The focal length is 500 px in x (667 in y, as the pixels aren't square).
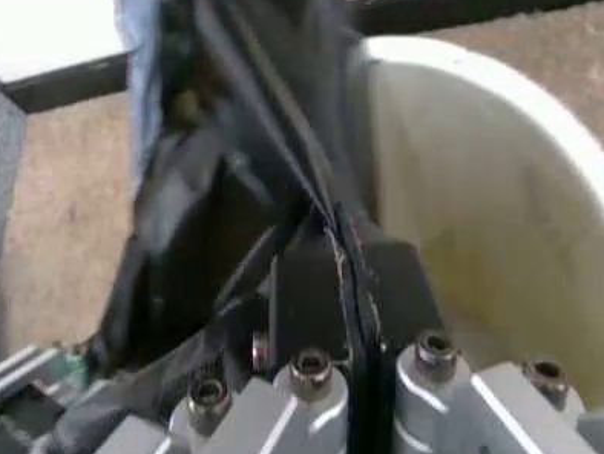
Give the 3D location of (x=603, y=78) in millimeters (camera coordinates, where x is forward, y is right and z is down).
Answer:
(487, 289, -107)

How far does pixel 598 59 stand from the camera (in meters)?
0.493

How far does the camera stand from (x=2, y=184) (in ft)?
2.405

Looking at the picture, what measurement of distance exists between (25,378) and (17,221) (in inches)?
21.47

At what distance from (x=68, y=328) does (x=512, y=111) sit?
56.9cm

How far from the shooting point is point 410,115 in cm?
26.2

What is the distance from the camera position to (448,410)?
0.084 meters

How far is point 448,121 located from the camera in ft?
0.822

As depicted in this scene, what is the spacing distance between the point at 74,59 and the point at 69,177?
0.123 m

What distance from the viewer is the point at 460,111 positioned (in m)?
0.241

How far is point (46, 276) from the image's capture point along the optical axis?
65.0 cm

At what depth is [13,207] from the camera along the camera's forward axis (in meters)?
0.713

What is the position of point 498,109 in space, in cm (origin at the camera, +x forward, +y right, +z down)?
(22.5, 8.8, -3.9)

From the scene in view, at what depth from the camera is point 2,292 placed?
0.677 meters

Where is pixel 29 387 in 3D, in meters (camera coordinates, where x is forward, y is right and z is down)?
(0.235, -0.132, 0.058)
